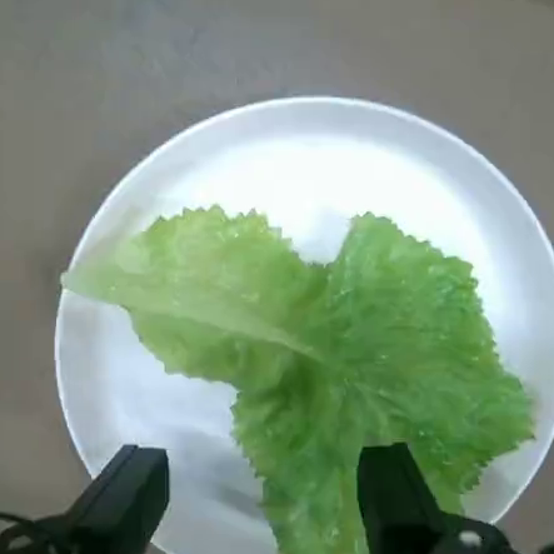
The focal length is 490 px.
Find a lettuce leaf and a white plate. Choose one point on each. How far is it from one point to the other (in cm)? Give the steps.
Lettuce leaf: pixel (348, 355), depth ≈ 17.5 cm
White plate: pixel (309, 161), depth ≈ 17.5 cm
Offset across the image ≈ 7.2 cm
Depth offset = 17.5 - 17.5 = 0.0 cm
Total distance = √(offset across the image² + depth offset²) = √(7.2² + 0.0²) = 7.2 cm
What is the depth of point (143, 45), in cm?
17.3
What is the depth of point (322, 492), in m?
0.176
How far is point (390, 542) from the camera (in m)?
0.100
